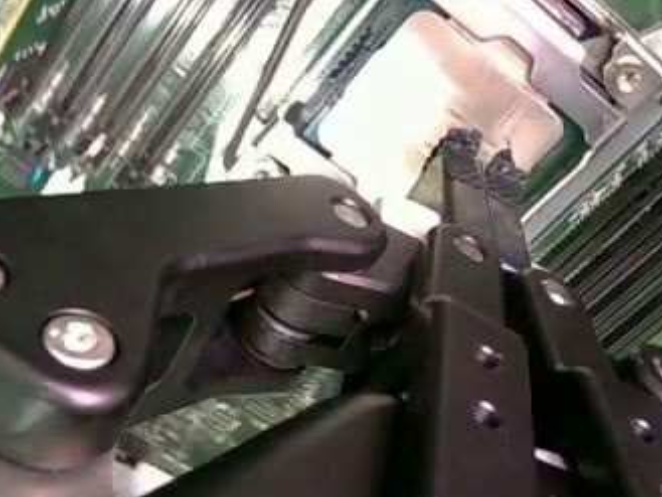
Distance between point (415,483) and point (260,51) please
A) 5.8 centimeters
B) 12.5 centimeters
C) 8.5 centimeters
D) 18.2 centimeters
B) 12.5 centimeters
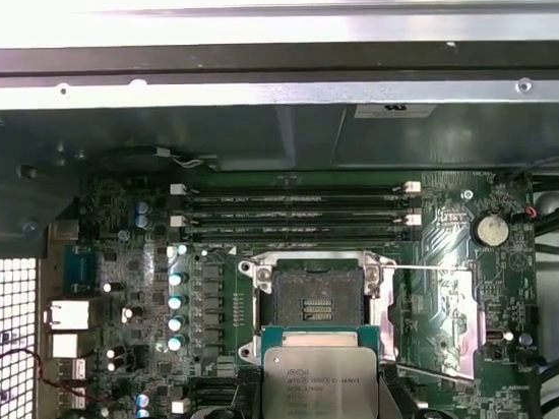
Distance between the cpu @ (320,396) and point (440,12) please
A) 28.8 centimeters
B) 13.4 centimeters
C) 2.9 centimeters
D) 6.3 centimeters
B) 13.4 centimeters
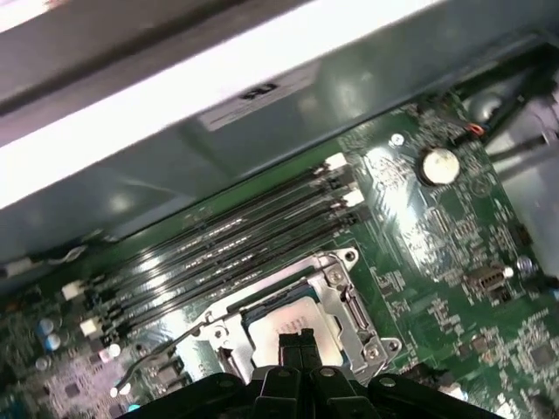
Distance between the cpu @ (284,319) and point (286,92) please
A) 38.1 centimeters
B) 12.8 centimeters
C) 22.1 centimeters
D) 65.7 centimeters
B) 12.8 centimeters
